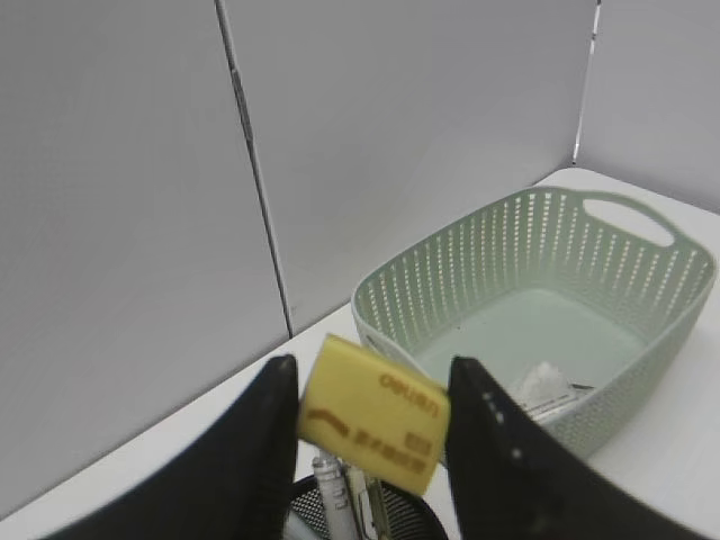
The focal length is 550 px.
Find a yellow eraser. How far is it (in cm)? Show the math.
Location: (378, 415)
Edges: (308, 383), (443, 446)
Apparent span = sqrt((443 - 308)^2 + (446 - 383)^2) = 149 px
Physical span: about 3.0 cm
Distance = focal length * physical span / apparent span = 550 * 3.0 / 149 = 11.1 cm
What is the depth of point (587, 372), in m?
0.388
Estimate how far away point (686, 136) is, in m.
0.535
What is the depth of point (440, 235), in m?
0.387
